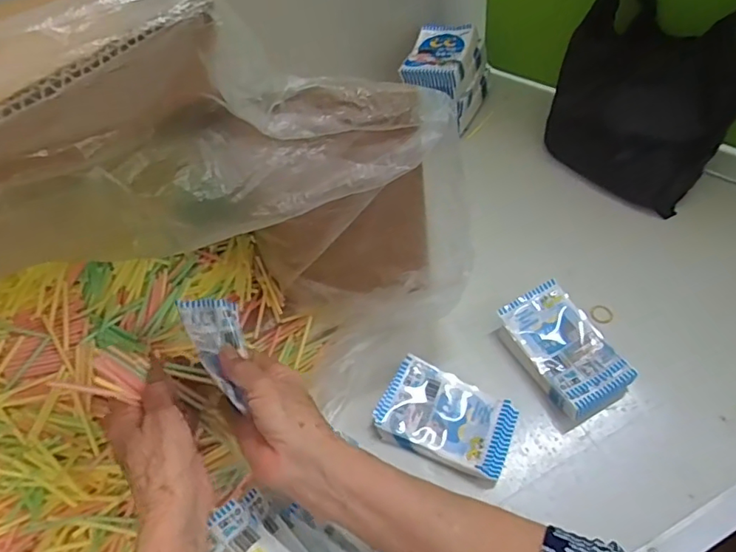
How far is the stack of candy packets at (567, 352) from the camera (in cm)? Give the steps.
Edge pixels: (514, 299), (608, 406)
Physical size ≈ 13.3 cm
Size in pixels = √((608 - 514)² + (406 - 299)²) = 142 px
Focal length ≈ 540 px
Depth = focal length × physical size / size in pixels = 540 × 13.3 / 142 = 50.6 cm
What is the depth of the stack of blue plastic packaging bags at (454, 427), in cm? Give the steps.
Edge pixels: (384, 391), (509, 451)
Physical size ≈ 12.3 cm
Size in pixels = √((509 - 384)² + (451 - 391)²) = 139 px
Depth = focal length × physical size / size in pixels = 540 × 12.3 / 139 = 47.8 cm
